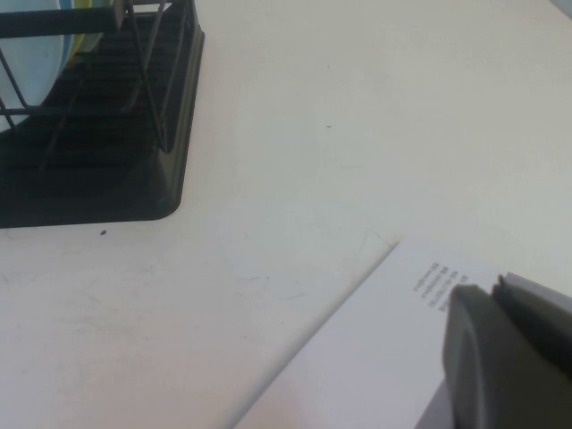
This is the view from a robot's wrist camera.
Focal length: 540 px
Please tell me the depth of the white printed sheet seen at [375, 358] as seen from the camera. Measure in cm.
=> 25 cm
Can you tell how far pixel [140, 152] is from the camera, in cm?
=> 32 cm
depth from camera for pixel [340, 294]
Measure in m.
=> 0.28 m
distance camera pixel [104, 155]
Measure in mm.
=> 332 mm
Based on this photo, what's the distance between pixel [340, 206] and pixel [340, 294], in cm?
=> 7 cm
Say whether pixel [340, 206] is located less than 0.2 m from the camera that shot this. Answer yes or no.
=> no
